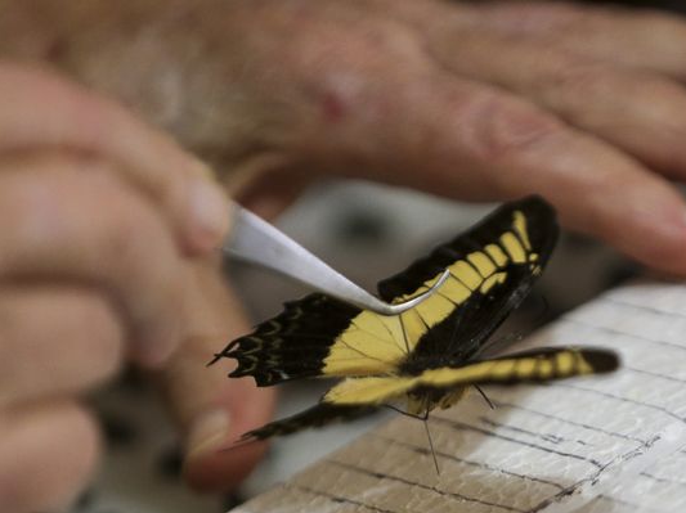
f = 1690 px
sensor-to-metal tweezers at (303, 264) distance - 0.305 m
depth reading for the yellow and black butterfly at (420, 331) - 0.342 m
